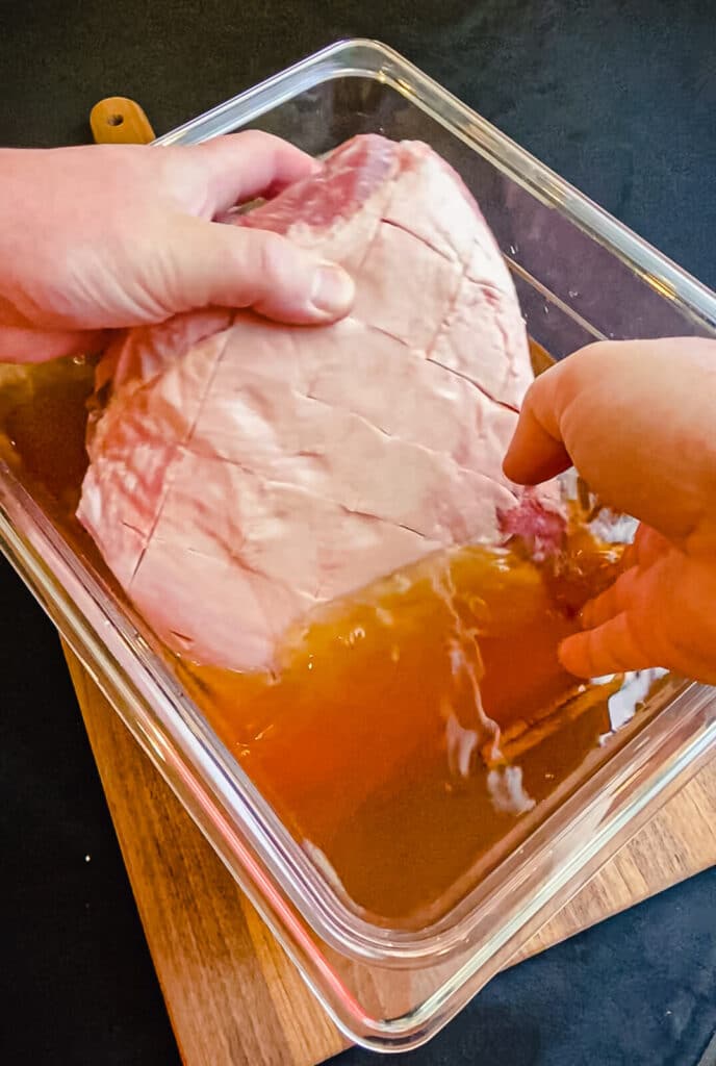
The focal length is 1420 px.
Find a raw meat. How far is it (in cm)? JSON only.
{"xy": [316, 417], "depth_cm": 49.8}
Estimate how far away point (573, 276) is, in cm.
57.7
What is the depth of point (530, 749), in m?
0.51
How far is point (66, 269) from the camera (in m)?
0.48
